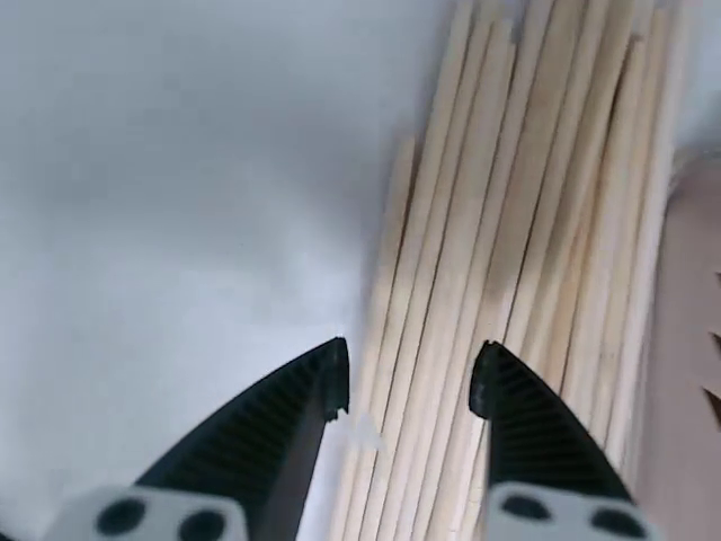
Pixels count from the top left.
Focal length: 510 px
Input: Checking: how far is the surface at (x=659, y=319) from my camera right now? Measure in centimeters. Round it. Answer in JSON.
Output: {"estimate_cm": 15}
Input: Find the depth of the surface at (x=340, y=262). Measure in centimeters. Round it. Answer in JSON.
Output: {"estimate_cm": 14}
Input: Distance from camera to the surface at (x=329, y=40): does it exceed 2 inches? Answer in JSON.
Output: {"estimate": true}
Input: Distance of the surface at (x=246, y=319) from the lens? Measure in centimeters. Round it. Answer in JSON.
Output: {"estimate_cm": 14}
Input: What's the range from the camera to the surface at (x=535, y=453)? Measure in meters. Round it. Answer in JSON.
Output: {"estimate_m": 0.09}
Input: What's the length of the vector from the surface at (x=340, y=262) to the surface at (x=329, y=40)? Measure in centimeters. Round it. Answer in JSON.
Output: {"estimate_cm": 6}
